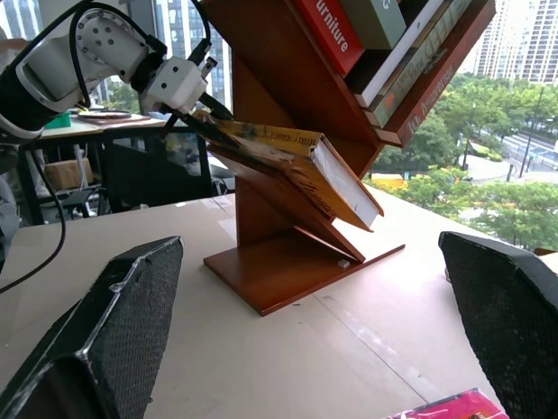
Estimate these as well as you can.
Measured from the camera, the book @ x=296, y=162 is thirteen inches away.
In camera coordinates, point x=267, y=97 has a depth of seventeen inches.
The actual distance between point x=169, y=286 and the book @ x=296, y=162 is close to ten inches.
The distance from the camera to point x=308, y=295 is nineteen inches.
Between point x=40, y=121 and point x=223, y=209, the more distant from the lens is point x=223, y=209.
